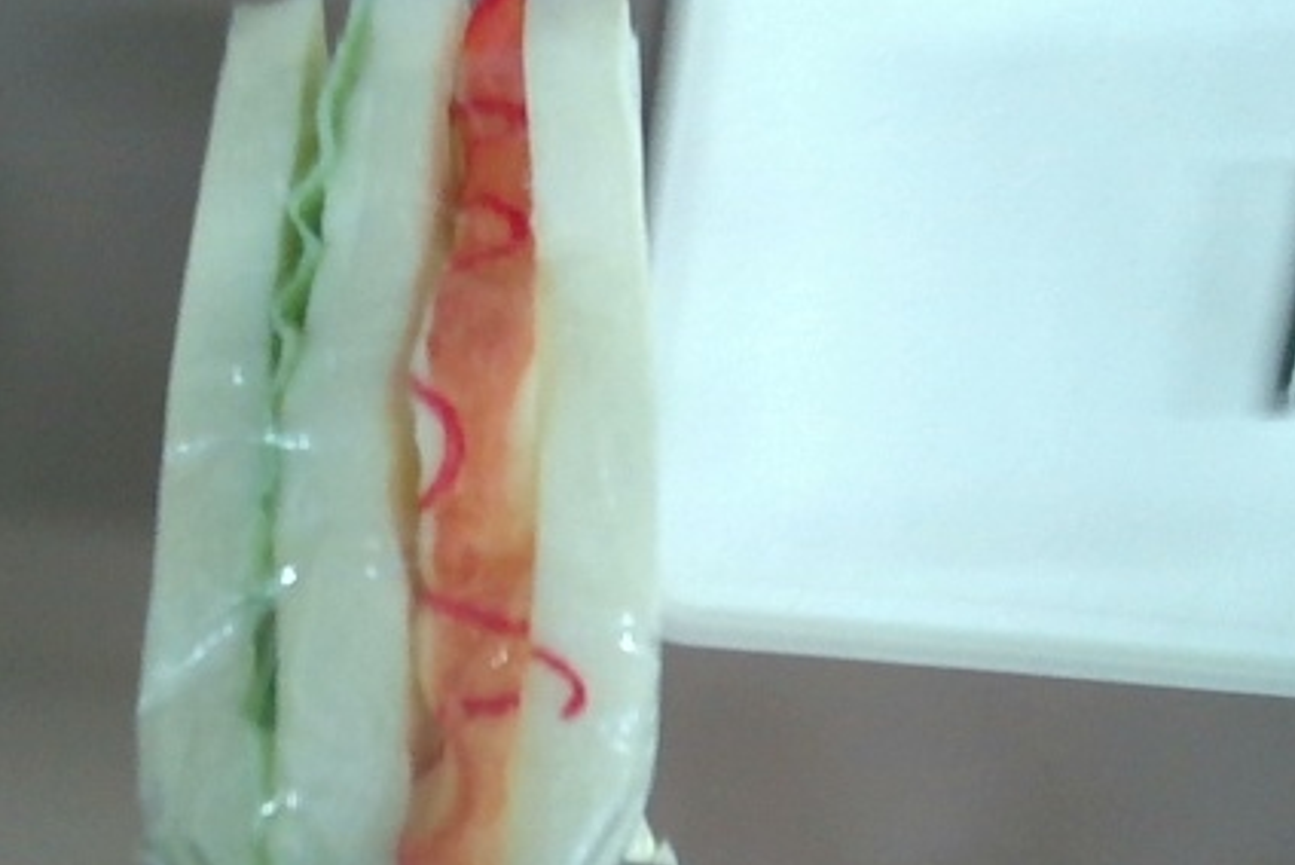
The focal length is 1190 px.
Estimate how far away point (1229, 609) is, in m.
0.373
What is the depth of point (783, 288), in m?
0.329
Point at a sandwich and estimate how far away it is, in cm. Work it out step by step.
Location: (401, 673)
Endpoints: (160, 534), (652, 534)
Apparent size = 652 - 160 = 492 px
Physical size ≈ 4.8 cm
Depth = focal length × physical size / apparent size = 1190 × 4.8 / 492 = 11.6 cm
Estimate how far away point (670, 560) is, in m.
0.362
